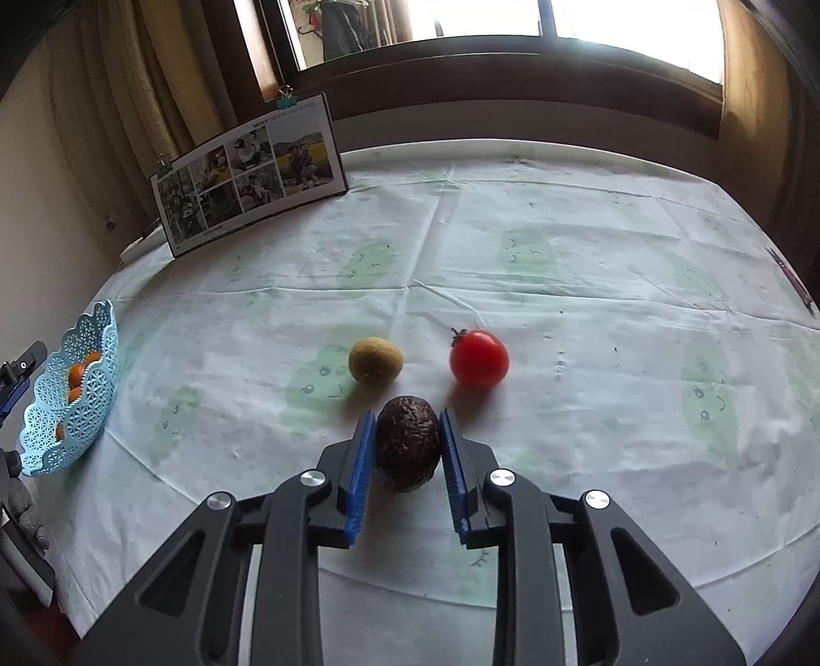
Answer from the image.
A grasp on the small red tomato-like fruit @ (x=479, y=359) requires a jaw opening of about 0.03 m.
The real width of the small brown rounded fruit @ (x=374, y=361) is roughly 0.03 m.
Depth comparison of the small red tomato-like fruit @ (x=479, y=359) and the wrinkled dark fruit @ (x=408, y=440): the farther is the small red tomato-like fruit.
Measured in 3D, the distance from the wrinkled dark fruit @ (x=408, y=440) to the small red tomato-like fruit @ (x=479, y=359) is 0.06 m.
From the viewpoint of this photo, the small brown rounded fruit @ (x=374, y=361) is 0.16 m away.
